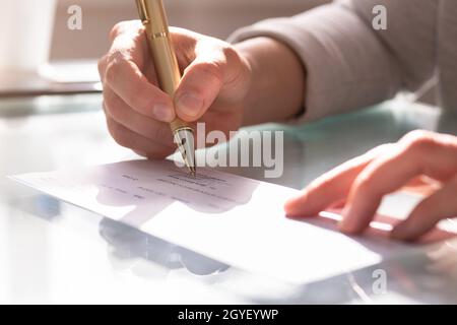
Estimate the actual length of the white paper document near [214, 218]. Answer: About 20.0 centimetres
